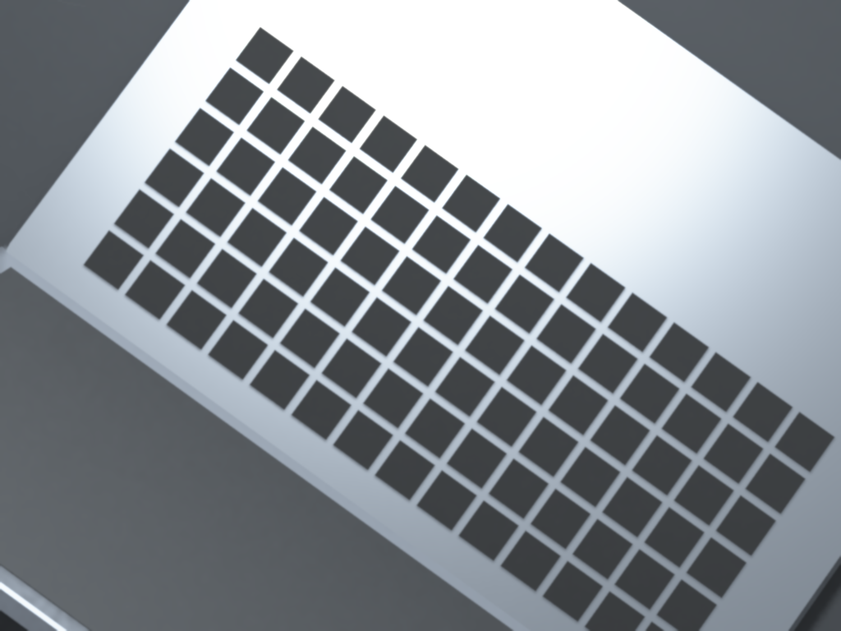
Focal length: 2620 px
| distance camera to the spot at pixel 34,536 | 81.7 cm |
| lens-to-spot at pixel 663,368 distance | 97.4 cm |
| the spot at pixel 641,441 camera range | 97.0 cm |
